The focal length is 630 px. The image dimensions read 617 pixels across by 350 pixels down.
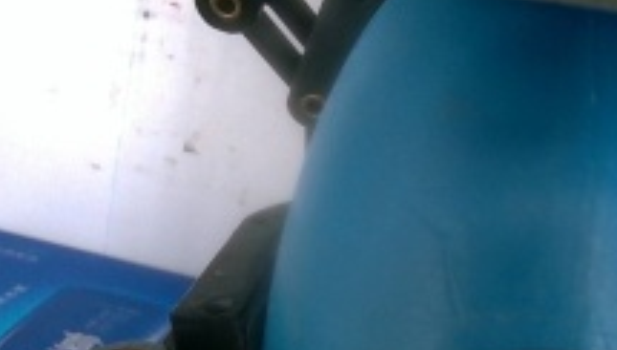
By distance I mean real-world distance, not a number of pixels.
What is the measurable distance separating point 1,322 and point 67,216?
10.1 centimetres

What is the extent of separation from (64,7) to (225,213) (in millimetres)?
143

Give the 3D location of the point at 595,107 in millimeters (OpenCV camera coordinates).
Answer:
(32, -8, 66)

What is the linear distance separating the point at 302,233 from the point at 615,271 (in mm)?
37

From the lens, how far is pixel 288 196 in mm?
376

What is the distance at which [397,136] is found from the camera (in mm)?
72

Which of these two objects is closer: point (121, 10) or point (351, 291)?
point (351, 291)

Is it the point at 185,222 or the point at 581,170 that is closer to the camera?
the point at 581,170

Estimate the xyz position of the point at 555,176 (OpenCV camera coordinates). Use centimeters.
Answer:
(2.7, 0.0, 6.5)

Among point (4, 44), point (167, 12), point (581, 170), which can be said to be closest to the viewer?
point (581, 170)

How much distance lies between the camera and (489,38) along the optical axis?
71 millimetres

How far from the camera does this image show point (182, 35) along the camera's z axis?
0.366 metres

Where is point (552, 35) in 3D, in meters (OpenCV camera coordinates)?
(0.028, -0.016, 0.069)

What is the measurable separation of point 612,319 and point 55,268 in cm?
36.3

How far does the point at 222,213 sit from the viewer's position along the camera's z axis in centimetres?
38.6

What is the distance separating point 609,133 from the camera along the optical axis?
0.065m

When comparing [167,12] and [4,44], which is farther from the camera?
[4,44]

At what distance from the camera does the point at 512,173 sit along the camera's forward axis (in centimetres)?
6.6

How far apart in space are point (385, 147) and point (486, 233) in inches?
0.62

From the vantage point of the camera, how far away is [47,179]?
403 millimetres

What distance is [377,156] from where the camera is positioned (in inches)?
2.87

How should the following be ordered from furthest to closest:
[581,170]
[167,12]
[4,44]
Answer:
1. [4,44]
2. [167,12]
3. [581,170]
